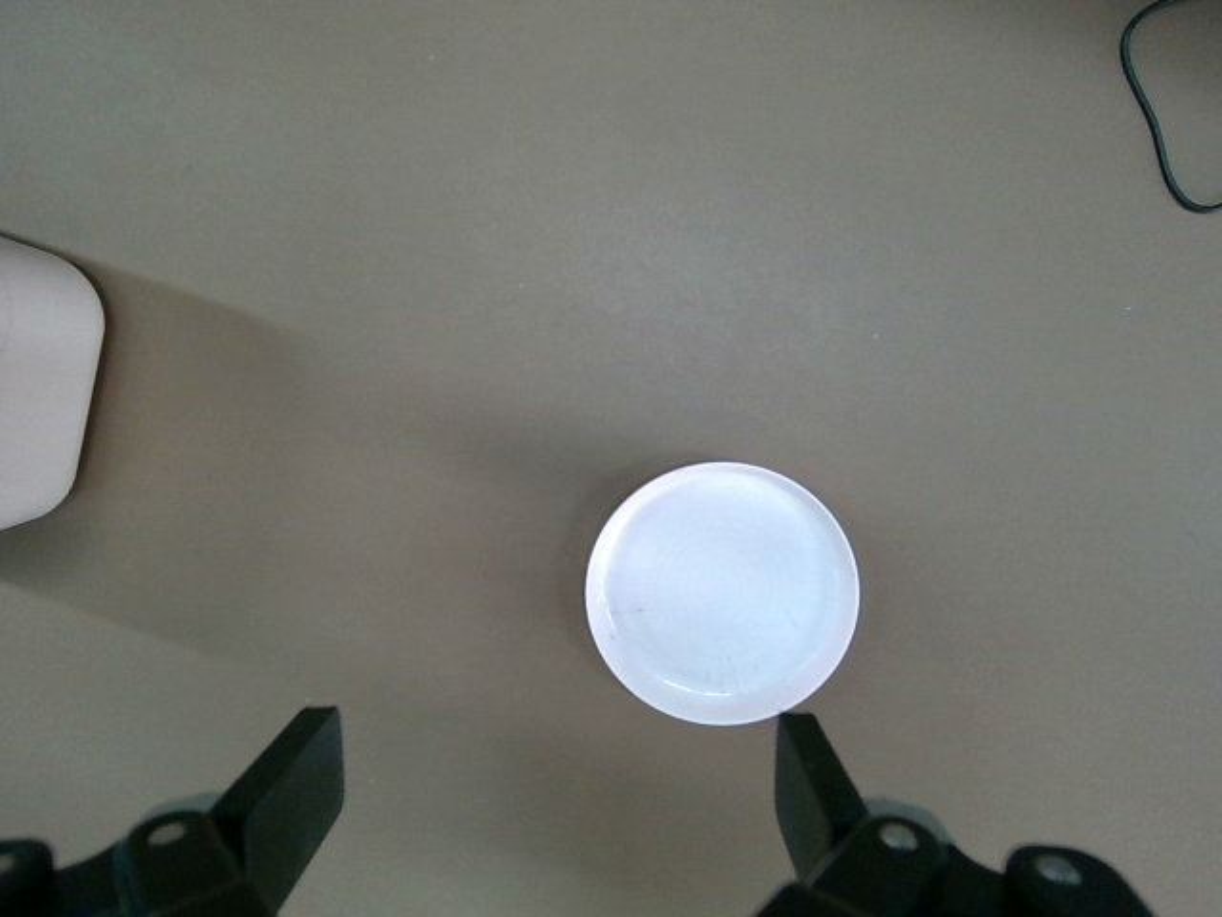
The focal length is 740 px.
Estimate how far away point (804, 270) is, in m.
0.485
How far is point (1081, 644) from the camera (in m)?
0.500
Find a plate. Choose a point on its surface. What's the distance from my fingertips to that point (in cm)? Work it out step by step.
Where the fingertips would meet: pixel (567, 730), depth ≈ 16.4 cm
Plate: pixel (722, 593), depth ≈ 51.2 cm
Forward = object depth - fingertip depth = 51.2 - 16.4 = 34.8 cm
Right of the fingertips ≈ 8.5 cm
Down from the fingertips ≈ 3.1 cm
Straight-line distance = √(forward² + right² + down²) = √(34.8² + 8.5² + 3.1²) = 36.0 cm
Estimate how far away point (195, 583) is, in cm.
55.1
